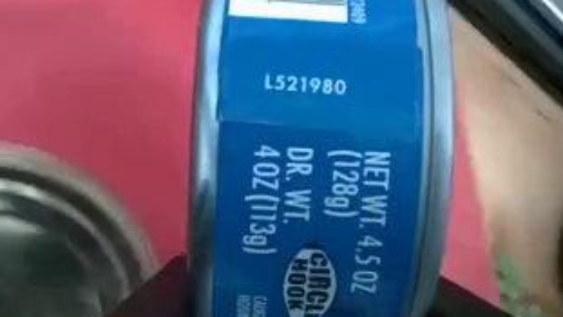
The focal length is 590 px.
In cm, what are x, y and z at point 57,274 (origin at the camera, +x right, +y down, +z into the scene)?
(-5.6, 2.9, 14.0)

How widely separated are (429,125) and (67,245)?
10.1cm

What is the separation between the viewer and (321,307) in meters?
0.080

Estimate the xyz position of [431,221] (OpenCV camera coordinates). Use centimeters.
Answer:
(1.9, 0.8, 7.7)

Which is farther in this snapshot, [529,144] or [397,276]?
[529,144]

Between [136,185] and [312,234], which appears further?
[136,185]

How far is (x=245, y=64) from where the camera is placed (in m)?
0.077

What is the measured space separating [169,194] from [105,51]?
5.2cm

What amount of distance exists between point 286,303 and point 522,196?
251mm

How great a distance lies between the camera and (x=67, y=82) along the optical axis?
18.4cm

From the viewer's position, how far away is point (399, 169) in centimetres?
7.6

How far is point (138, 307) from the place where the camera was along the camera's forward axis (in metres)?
0.079

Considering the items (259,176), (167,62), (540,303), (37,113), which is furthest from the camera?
(540,303)

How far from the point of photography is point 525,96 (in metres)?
0.306

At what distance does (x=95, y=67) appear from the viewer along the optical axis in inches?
7.44

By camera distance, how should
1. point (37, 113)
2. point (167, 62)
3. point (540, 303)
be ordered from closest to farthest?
point (37, 113)
point (167, 62)
point (540, 303)

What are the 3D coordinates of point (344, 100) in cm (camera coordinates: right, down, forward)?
(0.8, -0.7, 7.6)

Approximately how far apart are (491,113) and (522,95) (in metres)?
0.025

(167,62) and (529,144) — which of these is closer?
(167,62)

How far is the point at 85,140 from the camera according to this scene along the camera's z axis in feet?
0.609

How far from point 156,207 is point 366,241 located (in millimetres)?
132

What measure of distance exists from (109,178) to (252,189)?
125 millimetres

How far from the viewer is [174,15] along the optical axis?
0.206m
